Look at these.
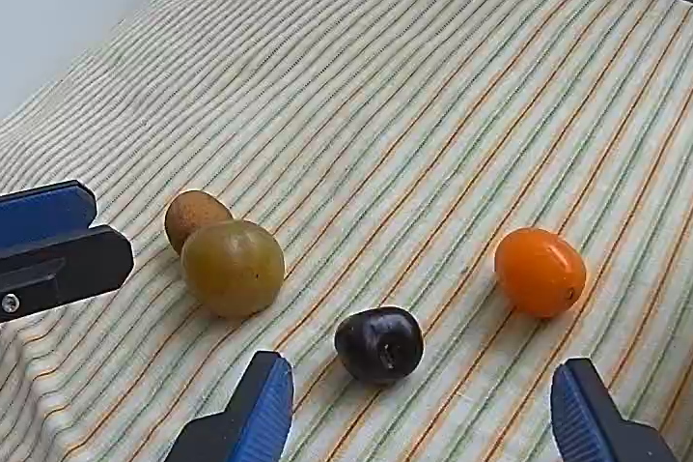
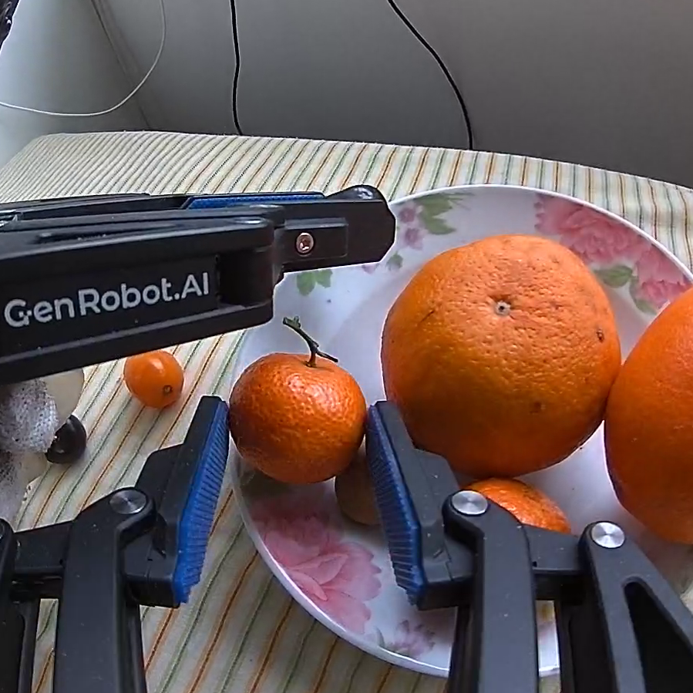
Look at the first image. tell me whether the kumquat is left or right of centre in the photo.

Right.

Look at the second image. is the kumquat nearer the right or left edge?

Left.

